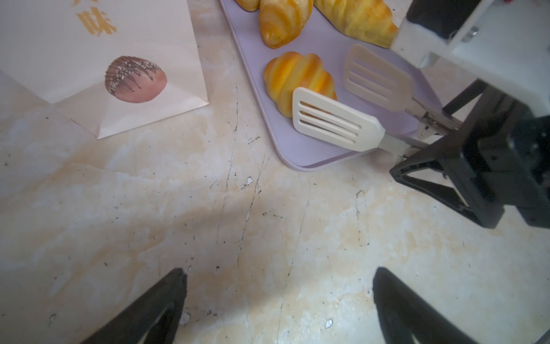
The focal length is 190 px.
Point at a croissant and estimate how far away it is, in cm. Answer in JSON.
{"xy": [293, 70], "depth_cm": 20.0}
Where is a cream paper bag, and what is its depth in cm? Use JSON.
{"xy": [64, 39], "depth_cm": 11.1}
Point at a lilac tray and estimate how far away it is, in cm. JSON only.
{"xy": [306, 153], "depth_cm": 22.1}
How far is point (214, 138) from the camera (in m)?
0.20
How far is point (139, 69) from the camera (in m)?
0.15
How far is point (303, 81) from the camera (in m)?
0.19
